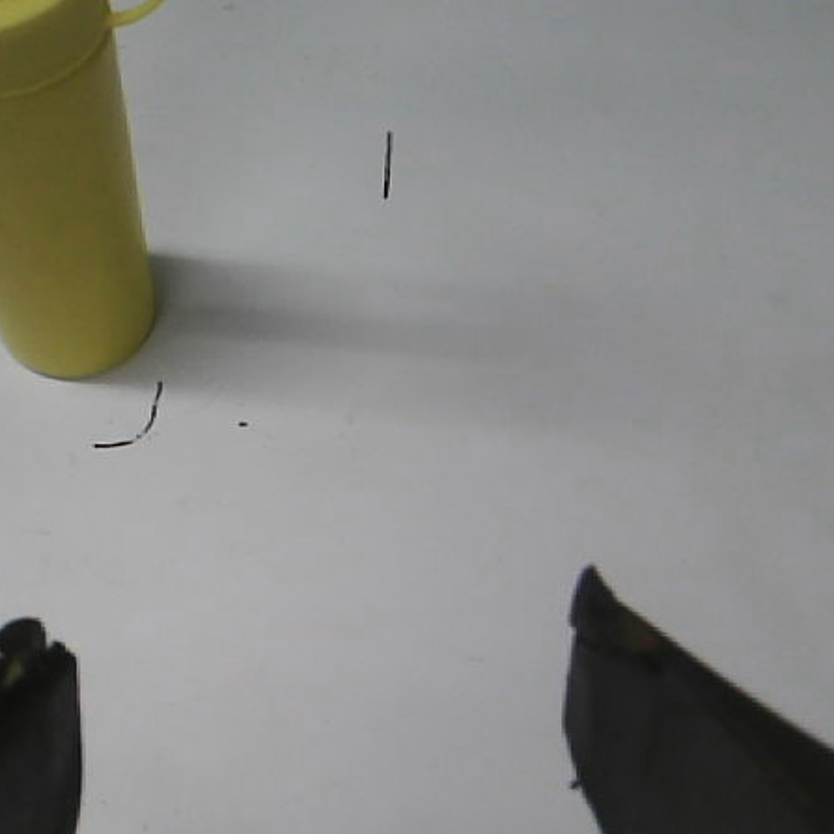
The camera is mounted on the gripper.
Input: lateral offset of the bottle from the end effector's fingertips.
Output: Left 0.077 m.
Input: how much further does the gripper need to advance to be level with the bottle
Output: 0.145 m.
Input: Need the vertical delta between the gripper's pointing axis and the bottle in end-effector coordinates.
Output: Up 0.069 m.
